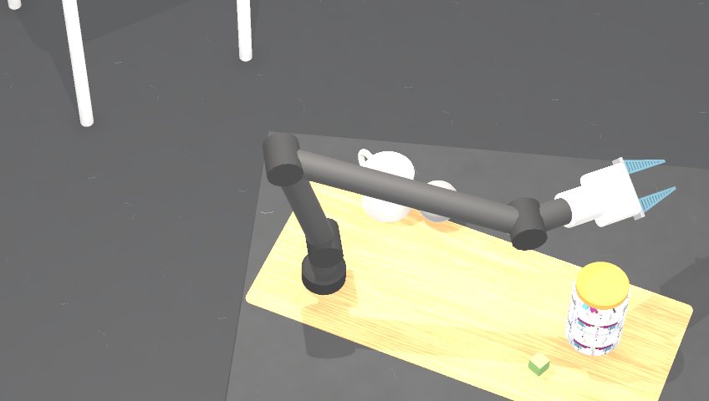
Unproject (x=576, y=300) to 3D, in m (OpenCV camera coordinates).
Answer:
(0.328, 0.148, 2.975)

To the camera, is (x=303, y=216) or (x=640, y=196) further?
(x=640, y=196)

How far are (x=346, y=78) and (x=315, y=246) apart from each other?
54.01 inches

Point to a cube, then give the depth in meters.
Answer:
(538, 363), 3.023 meters

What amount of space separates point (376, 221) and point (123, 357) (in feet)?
3.000

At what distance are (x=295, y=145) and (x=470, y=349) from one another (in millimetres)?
443

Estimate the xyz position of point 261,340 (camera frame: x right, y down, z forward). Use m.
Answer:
(-0.142, 0.213, 3.068)

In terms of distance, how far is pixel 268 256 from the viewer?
316.0 centimetres

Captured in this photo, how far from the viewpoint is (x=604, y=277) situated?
2.976 m

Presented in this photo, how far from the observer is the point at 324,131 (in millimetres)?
4272

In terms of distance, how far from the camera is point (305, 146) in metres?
3.294

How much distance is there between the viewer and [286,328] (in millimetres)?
3081

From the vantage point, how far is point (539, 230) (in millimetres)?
2881

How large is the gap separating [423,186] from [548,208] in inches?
7.40

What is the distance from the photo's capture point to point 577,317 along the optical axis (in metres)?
2.998

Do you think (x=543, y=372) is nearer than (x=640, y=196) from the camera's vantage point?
Yes

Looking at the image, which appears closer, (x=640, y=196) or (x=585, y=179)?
(x=585, y=179)

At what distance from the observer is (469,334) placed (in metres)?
3.079
